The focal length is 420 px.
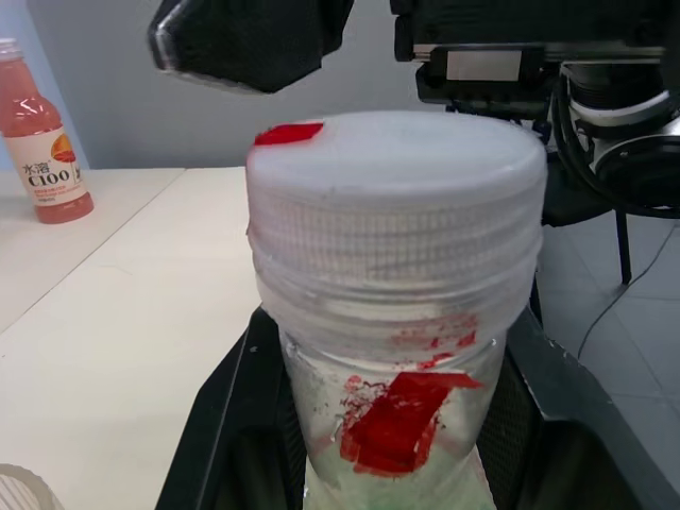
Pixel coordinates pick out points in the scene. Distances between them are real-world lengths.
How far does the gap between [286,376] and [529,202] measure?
43 mm

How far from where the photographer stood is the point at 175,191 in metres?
0.565

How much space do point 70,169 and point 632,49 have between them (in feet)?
1.811

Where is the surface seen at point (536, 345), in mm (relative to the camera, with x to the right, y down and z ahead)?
(31, 14, 64)

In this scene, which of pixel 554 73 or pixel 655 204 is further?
pixel 655 204

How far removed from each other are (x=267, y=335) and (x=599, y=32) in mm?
89

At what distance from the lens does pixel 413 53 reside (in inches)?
4.28

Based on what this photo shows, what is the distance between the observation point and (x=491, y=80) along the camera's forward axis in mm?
103

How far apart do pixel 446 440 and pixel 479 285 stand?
25 mm

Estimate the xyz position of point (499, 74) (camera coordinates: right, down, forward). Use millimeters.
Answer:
(40, -44, 101)

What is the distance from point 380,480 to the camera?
0.204 feet

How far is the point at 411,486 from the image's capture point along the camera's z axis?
63 millimetres

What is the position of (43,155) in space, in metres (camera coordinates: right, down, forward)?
(-0.324, -0.110, 0.465)

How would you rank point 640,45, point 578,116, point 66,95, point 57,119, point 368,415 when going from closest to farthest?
point 368,415 < point 640,45 < point 578,116 < point 57,119 < point 66,95

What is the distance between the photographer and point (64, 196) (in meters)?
0.484

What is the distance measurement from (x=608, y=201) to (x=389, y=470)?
0.954 feet

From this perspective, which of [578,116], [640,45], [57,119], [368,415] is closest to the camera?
[368,415]

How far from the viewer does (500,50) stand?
0.096m

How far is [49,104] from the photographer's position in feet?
1.540

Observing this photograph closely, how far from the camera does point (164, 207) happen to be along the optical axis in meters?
0.524

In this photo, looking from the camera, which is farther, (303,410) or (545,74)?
(545,74)

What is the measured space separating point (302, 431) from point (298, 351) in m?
0.016
